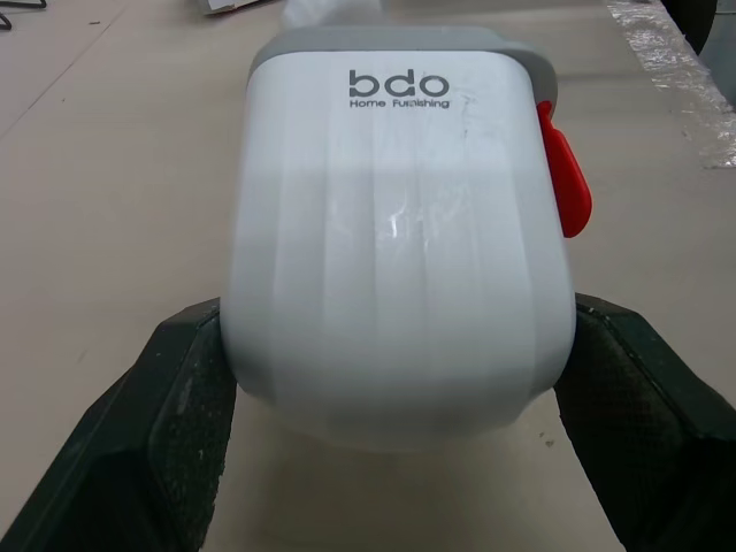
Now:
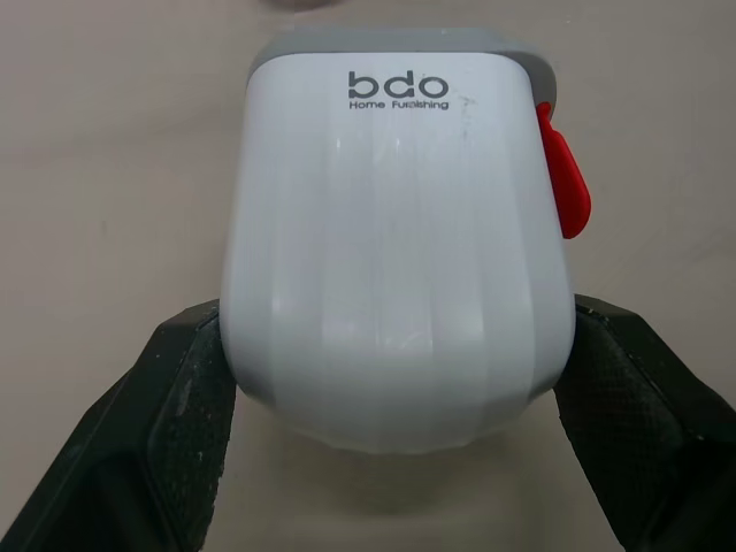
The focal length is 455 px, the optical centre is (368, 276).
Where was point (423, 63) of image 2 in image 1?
moved
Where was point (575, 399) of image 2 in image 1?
on the gripper
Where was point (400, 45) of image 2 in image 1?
moved
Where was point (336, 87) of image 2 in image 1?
moved
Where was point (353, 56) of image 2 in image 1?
moved
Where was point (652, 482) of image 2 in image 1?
on the gripper
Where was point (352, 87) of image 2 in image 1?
moved
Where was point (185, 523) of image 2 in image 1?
on the gripper
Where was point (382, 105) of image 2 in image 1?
moved
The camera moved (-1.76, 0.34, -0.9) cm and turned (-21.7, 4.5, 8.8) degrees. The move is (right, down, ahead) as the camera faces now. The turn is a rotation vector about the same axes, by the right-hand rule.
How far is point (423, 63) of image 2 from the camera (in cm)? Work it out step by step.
Match in image 1: it moved, so can't triangulate
Estimated depth ≈ 9.1 cm
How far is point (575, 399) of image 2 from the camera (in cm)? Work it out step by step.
Match in image 1: it moves with the camera, so can't triangulate
Estimated depth ≈ 8.2 cm
